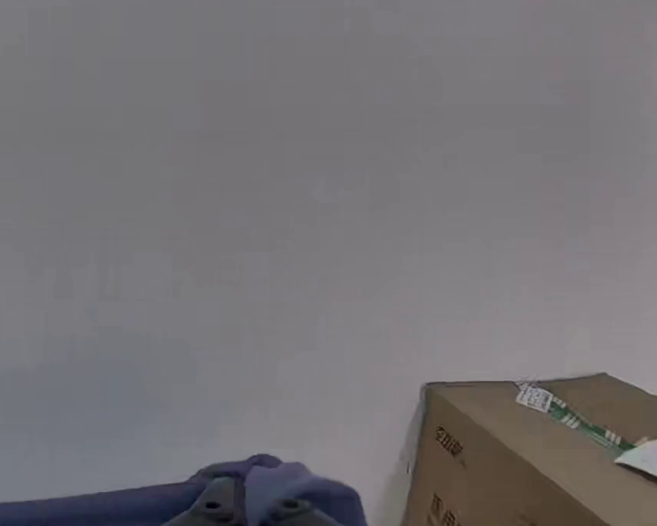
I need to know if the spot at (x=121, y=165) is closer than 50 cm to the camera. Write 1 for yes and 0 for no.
0

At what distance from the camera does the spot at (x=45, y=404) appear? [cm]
62.4

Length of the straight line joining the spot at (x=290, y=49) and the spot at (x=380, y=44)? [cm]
16.7

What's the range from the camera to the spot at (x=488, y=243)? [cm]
83.6

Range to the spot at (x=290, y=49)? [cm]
69.6

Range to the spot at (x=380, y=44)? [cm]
73.9

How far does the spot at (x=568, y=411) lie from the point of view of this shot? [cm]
72.9

